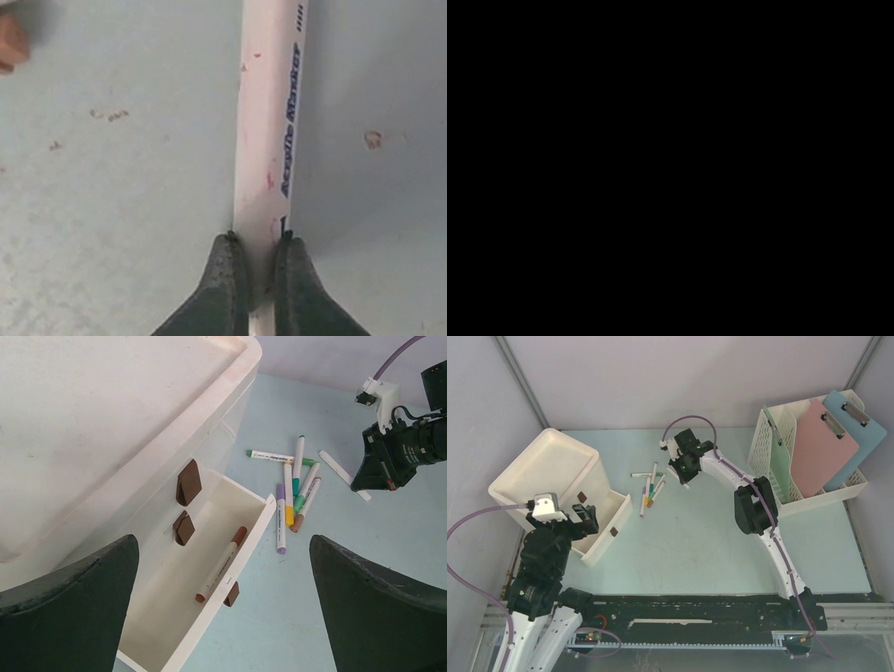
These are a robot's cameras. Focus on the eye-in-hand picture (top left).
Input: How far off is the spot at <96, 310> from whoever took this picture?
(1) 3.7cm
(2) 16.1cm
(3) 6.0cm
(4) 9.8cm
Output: 2
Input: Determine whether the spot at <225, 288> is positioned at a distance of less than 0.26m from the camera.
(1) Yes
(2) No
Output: 1
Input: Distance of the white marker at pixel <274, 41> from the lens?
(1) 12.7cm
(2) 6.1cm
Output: 1
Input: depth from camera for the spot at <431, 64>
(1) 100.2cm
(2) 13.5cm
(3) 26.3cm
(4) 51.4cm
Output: 2
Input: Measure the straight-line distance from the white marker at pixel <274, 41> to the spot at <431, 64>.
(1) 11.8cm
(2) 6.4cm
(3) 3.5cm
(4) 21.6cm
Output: 3
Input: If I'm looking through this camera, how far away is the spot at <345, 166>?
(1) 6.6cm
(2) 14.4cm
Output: 2
